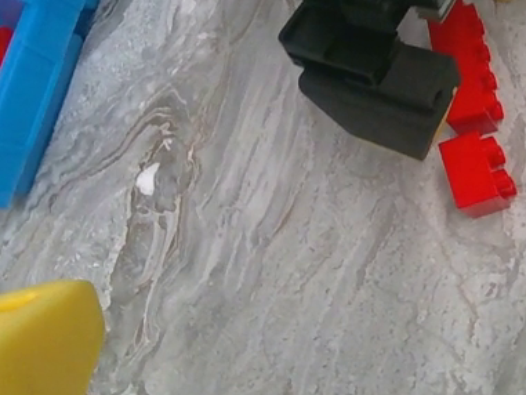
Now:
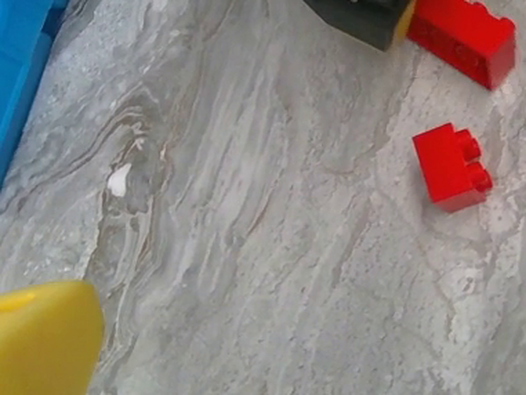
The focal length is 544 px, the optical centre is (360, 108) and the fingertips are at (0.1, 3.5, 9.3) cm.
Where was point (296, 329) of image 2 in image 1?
[320, 329]
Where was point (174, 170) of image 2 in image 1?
[201, 170]
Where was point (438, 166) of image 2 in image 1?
[463, 172]
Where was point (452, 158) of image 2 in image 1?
[477, 165]
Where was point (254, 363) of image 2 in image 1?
[279, 361]
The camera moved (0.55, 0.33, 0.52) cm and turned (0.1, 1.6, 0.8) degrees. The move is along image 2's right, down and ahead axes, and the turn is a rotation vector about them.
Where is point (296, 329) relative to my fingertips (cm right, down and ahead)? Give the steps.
Match in image 1: (320, 329)
Lens distortion: small
With the camera's turn undone = (320, 329) rotated by (-0.1, -1.6, -0.8) degrees = (308, 331)
Disparity in x = 308 - 296 = 12 px
Pixels from centre = 308 - 360 = -52 px
Depth = (focal length * move right - pixels from centre * move ahead) / disparity = (544 * 0.55 - (-52) * 0.52) / 12 = (299.2 - (-27.04)) / 12 = 326.24 / 12 = 27.2 cm
Right of the camera = (x - centre x) * depth / focal length = (296 - 360) * 27.2 / 544 = -3.2 cm
Down from the camera = (y - centre y) * depth / focal length = (329 - 108) * 27.2 / 544 = 11.0 cm
From the fingertips = (right, down, depth) - fingertips = (-3.2, 11.0, 27.2) - (0.1, 3.5, 9.3) = (-3.3, 7.5, 17.9) cm
Between the fingers? no
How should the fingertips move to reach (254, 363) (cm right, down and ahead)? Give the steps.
Match in image 1: (279, 361)
Lens distortion: small
With the camera's turn undone = (279, 361) rotated by (-0.1, -1.6, -0.8) degrees = (267, 365)
Disparity in x = 267 - 254 = 13 px
Pixels from centre = 267 - 360 = -93 px
Depth = (focal length * move right - pixels from centre * move ahead) / disparity = (544 * 0.55 - (-93) * 0.52) / 13 = (299.2 - (-48.36)) / 13 = 347.56 / 13 = 26.7 cm
Right of the camera = (x - centre x) * depth / focal length = (254 - 360) * 26.7 / 544 = -5.2 cm
Down from the camera = (y - centre y) * depth / focal length = (363 - 108) * 26.7 / 544 = 12.5 cm
From the fingertips = (right, down, depth) - fingertips = (-5.2, 12.5, 26.7) - (0.1, 3.5, 9.3) = (-5.3, 9.0, 17.4) cm
Between the fingers? no
